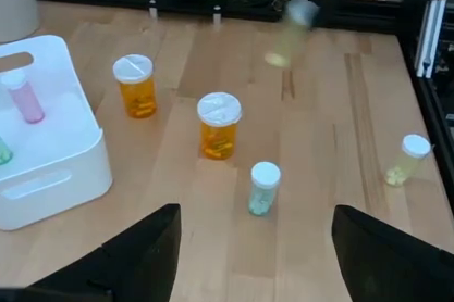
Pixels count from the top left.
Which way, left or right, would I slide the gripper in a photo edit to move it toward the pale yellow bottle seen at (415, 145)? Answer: right
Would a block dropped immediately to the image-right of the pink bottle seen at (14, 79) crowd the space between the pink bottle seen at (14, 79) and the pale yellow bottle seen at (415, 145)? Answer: yes
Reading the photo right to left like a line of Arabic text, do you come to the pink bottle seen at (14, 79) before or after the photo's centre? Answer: after
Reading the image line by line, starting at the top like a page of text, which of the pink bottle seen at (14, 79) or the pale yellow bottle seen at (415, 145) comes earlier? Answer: the pink bottle
